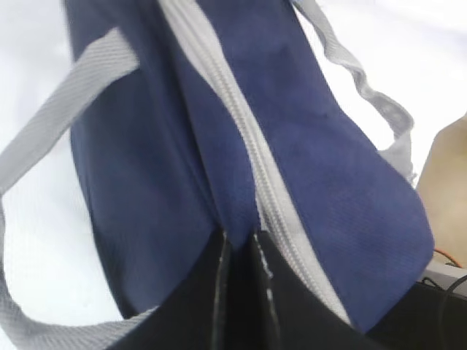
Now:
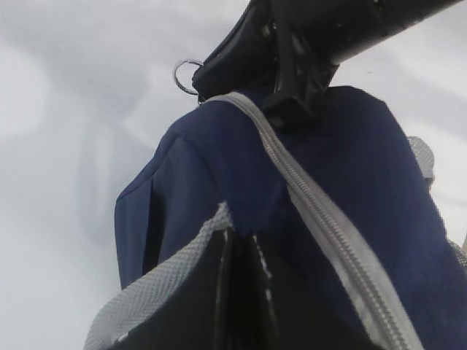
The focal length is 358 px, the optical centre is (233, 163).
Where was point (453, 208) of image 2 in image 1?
[420, 120]
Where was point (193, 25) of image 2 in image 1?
out of view
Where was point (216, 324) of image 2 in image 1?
on the gripper
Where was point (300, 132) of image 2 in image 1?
out of view
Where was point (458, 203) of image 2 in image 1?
[426, 114]
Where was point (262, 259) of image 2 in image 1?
on the gripper
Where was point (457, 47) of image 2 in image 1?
out of view
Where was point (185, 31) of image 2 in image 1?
out of view
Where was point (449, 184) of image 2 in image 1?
[415, 98]
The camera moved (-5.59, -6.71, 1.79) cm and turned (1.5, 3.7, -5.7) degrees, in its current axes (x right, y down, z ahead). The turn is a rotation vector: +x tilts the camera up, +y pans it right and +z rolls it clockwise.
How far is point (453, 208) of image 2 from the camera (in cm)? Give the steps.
In image 1: (420, 120)
Lens distortion: small
Corrected for the turn = (420, 120) rotated by (-1.5, -3.7, 5.7) degrees = (394, 148)
Disparity in y = 148 - 208 = -60 px
Pixels from centre = 148 - 163 = -15 px
Depth = (focal length · move down - pixels from centre · move ahead) / disparity = (358 · (-6.71) - (-15) · 1.79) / (-60) = (-2402.18 - (-26.85)) / (-60) = -2375.33 / (-60) = 39.6 cm
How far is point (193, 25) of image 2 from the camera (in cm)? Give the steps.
In image 1: out of view, so can't triangulate
Depth by eye ≈ 41.2 cm
